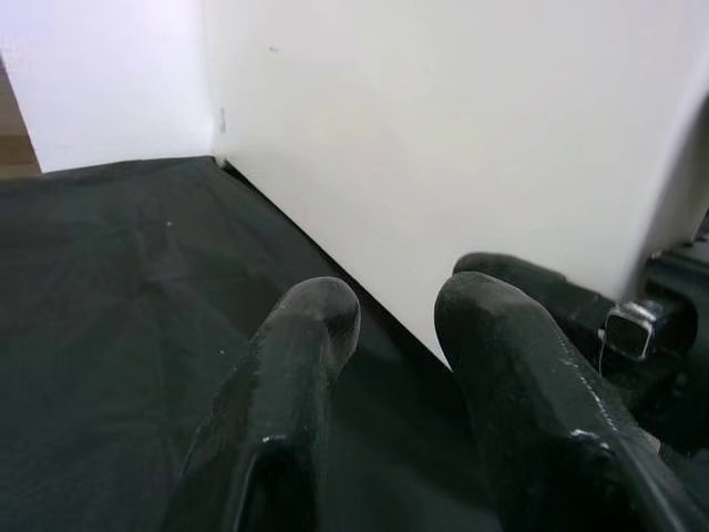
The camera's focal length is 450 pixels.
(1) Which has more distance from the camera: the point at (209, 354) or the point at (65, 504)?
Solution: The point at (209, 354).
(2) Relative to the camera, is the point at (152, 84) farther off than the point at (85, 275)? (Y/N)
Solution: Y.
(3) Tell me the distance from the camera to the point at (325, 259). Use metres.
Solution: 0.332 m.
(4) Which one's nearer, the point at (86, 392) or the point at (500, 254)?
Solution: The point at (500, 254).
